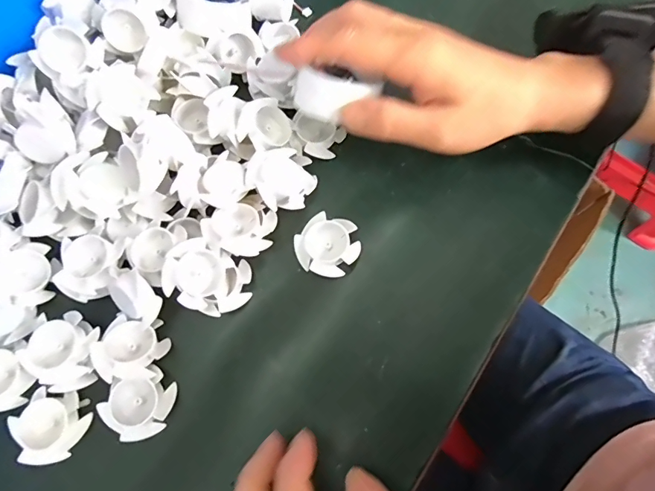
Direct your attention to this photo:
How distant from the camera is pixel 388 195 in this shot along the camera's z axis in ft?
0.94

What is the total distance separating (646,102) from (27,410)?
1.286 feet

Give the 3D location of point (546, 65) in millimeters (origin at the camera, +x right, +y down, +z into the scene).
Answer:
(126, -104, 243)

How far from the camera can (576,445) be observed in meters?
0.38

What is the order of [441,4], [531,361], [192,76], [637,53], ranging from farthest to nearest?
1. [531,361]
2. [441,4]
3. [192,76]
4. [637,53]

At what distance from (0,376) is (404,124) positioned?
0.927 ft

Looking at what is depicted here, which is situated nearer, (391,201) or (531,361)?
(391,201)

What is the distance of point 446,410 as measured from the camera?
0.25 m

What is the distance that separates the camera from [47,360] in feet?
0.80

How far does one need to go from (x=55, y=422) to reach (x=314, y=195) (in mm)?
209

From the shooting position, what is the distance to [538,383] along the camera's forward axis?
16.38 inches

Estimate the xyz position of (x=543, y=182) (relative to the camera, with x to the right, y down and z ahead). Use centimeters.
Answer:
(14.8, -4.3, 29.0)

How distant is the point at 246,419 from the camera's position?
25.4 centimetres

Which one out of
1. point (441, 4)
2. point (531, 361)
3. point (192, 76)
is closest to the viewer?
point (192, 76)

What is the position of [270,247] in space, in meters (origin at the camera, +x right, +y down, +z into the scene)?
(-0.038, 0.001, 0.285)

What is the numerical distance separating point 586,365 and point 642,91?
29.2cm

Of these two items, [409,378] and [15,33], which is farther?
[15,33]

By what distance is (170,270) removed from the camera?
25.0 cm

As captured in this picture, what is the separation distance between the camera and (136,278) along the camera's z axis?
251 mm

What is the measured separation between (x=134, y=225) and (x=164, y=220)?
0.02m

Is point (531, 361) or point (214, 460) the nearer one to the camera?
point (214, 460)

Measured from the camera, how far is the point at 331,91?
24.4cm

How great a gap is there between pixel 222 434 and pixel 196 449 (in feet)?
0.06
